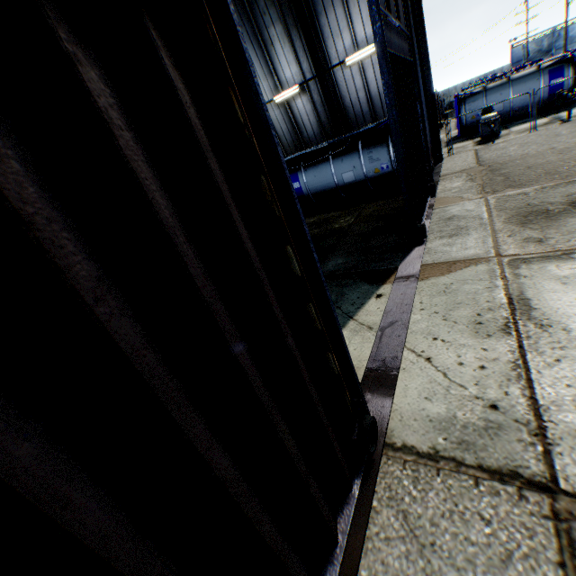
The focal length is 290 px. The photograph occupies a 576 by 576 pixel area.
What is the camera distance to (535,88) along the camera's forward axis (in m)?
19.5

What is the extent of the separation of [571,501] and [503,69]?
7529 centimetres

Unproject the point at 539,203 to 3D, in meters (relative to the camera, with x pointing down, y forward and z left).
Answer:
(-2.13, 7.28, -6.36)

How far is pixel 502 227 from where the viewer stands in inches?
272

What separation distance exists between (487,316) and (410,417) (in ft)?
7.38

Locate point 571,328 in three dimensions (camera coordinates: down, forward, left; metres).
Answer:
(0.54, 3.87, -3.80)

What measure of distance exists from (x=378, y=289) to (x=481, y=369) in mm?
2879

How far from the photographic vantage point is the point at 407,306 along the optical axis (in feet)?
17.8

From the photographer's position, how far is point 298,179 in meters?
15.4

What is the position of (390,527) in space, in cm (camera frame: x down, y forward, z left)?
(224, 269, -96)

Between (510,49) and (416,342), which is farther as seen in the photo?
(510,49)

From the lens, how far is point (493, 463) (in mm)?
2852

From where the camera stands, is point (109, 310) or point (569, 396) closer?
point (109, 310)

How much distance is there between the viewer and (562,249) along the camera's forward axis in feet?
17.6

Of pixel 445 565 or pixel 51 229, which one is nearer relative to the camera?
pixel 51 229

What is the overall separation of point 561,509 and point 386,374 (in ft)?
6.79

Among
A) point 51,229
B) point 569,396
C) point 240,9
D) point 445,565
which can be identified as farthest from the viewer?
point 240,9

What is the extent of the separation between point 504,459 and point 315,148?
15.1 m

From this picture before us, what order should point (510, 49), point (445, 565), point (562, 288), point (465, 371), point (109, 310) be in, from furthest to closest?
point (510, 49), point (562, 288), point (465, 371), point (445, 565), point (109, 310)

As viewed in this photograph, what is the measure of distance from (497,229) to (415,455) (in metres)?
6.15

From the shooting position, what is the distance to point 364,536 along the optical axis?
106 inches

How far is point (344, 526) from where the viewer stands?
8.99ft

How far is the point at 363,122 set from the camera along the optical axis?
51.6ft
